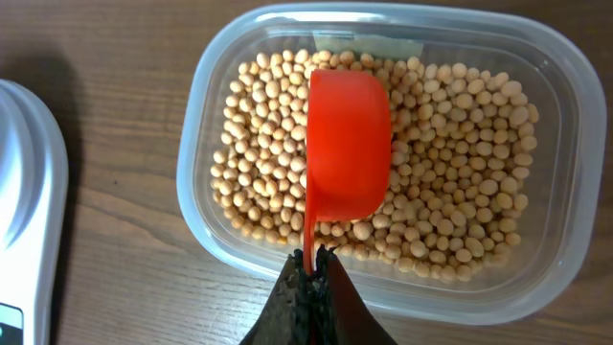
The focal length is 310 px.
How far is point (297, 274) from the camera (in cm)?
8.5
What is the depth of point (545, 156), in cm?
12.1
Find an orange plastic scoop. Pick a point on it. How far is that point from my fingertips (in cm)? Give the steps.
Where the fingertips would meet: pixel (302, 285), depth: about 9.5 cm
Orange plastic scoop: pixel (348, 128), depth: about 10.0 cm
Ahead = object depth - fingertip depth = 10.0 - 9.5 = 0.5 cm
Right of the fingertips: about 1.5 cm
Down from the fingertips: about -4.8 cm
Straight-line distance = sqrt(ahead^2 + right^2 + down^2) = sqrt(0.5^2 + 1.5^2 + (-4.8)^2) = 5.1 cm
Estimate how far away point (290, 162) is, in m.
0.150
